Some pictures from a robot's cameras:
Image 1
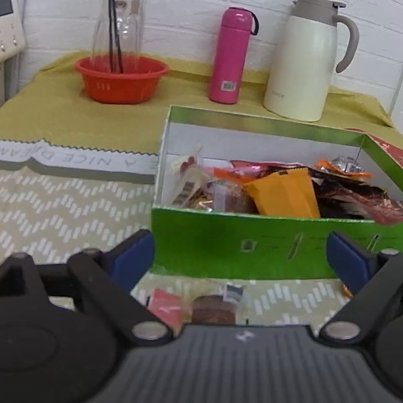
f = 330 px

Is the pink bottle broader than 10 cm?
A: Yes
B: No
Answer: B
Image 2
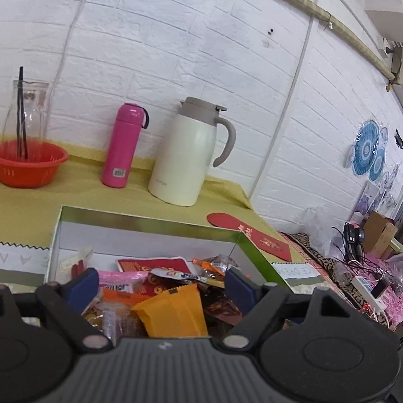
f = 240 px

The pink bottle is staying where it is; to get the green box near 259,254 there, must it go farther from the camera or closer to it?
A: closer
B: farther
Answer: B
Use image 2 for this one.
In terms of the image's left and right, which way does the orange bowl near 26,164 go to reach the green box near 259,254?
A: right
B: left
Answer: A
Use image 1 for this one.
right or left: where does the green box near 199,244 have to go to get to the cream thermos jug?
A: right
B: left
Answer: A
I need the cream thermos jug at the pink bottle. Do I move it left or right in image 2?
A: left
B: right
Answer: A
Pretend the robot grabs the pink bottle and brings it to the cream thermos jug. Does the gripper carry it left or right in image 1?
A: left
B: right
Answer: B
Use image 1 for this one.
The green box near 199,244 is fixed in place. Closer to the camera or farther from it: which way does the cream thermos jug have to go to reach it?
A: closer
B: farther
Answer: A
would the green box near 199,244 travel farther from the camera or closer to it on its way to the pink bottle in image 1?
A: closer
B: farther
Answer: B
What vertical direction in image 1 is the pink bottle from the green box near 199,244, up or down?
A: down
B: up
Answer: B
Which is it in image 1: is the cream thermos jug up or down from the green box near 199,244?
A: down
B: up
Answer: B
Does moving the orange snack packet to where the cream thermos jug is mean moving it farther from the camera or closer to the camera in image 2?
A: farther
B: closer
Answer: A
